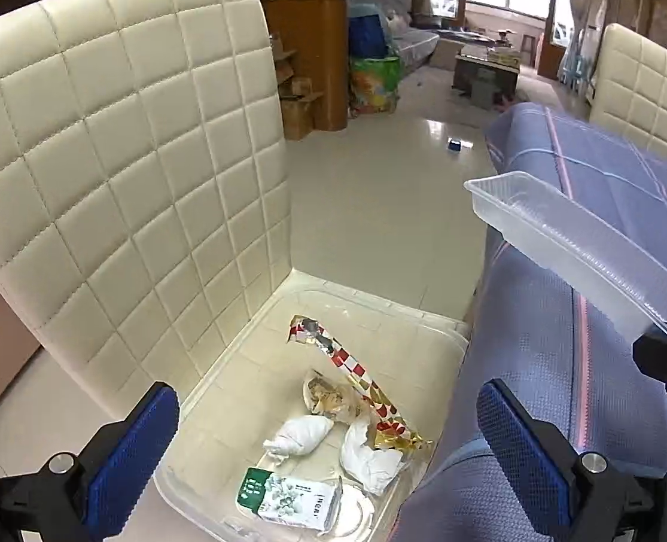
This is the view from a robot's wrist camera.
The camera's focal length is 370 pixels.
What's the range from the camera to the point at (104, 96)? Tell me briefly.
The point at (104, 96) lies at roughly 24.8 centimetres from the camera.
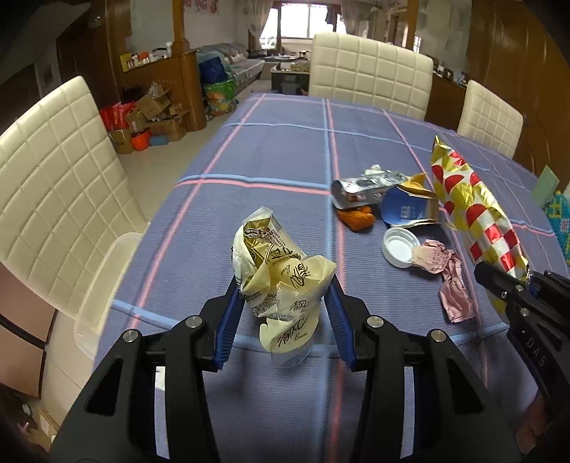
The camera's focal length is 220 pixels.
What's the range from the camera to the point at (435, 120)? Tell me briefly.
The point at (435, 120) lies at roughly 148.9 centimetres from the camera.
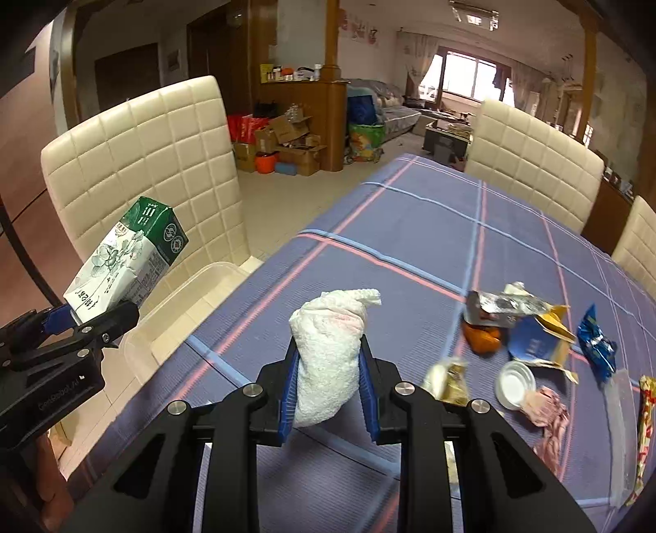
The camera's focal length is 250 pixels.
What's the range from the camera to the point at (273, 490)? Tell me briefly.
The point at (273, 490) lies at roughly 10.9 centimetres from the camera.
